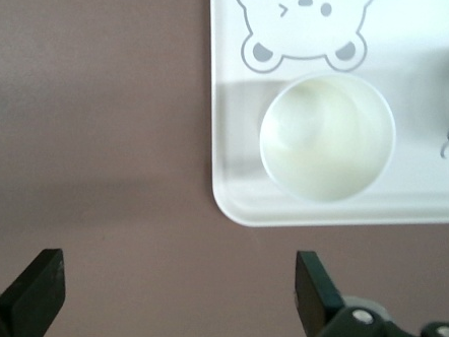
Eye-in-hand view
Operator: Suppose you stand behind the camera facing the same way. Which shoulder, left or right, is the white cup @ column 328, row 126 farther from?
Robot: left
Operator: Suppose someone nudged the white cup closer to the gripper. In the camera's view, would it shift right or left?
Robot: left
